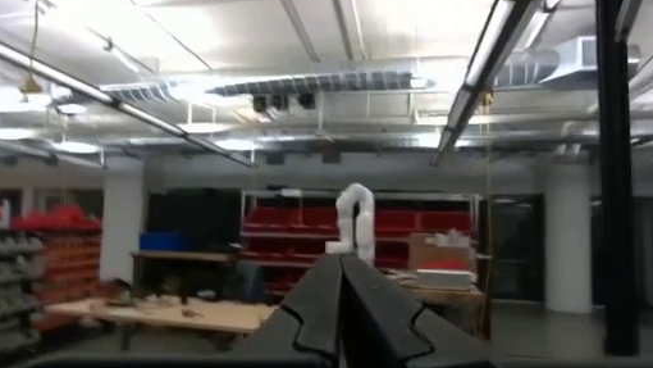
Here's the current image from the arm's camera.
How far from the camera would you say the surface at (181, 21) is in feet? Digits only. 9.7
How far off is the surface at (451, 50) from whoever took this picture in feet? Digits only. 11.0
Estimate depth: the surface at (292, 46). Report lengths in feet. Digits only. 10.9
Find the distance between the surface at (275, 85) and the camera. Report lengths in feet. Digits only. 11.2
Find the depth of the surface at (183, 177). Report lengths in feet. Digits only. 15.2
